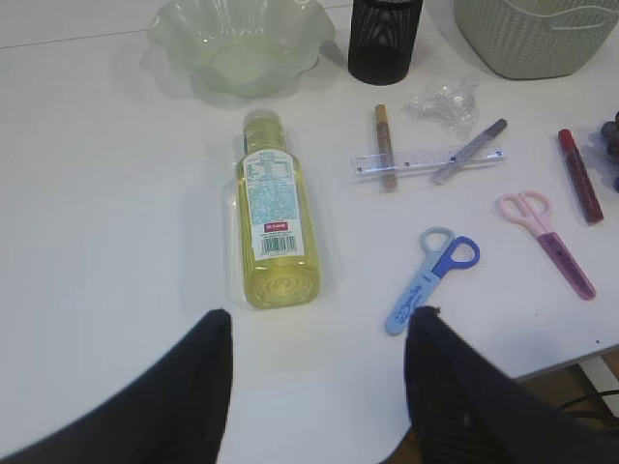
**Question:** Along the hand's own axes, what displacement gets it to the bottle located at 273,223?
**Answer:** Left: 0.033 metres; down: 0.066 metres; forward: 0.242 metres

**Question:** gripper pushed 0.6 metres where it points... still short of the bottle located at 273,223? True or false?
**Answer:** False

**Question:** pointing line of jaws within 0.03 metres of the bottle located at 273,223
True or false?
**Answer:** False

